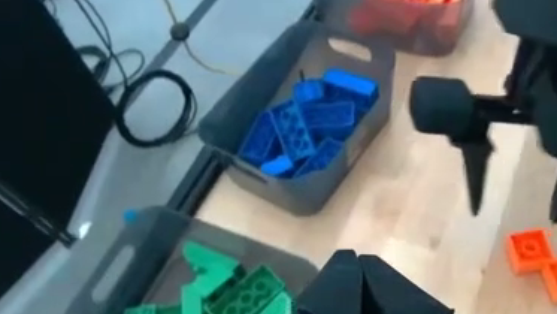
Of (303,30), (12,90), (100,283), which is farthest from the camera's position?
(12,90)

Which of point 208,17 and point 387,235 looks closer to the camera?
point 387,235

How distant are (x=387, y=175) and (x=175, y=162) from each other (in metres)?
1.31

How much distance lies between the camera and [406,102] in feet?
1.86

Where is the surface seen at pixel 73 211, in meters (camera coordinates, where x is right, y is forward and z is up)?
(-0.702, 1.707, -0.191)

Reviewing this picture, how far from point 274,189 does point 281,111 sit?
0.11 m

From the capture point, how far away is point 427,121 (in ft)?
1.07

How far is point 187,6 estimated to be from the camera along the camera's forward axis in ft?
7.54

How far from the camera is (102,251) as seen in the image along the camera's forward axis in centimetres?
158.4

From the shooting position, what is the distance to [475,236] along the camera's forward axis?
1.468 ft

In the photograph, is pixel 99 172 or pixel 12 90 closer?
pixel 12 90

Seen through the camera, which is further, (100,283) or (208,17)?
(208,17)

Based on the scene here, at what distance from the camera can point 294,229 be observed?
1.637 ft

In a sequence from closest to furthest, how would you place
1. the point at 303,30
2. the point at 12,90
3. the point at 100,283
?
the point at 100,283
the point at 303,30
the point at 12,90

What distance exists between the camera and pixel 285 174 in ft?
1.66

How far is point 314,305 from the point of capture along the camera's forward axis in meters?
0.08

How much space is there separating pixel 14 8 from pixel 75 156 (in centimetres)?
49.0

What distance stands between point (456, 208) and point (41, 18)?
1488 mm

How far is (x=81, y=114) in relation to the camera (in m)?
1.73

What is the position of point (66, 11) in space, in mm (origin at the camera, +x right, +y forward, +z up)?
(-1018, 2471, 697)

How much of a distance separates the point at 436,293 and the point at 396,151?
168mm

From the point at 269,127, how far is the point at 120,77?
1.71 m

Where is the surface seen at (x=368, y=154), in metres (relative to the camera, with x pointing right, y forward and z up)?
(0.100, 0.535, 0.002)
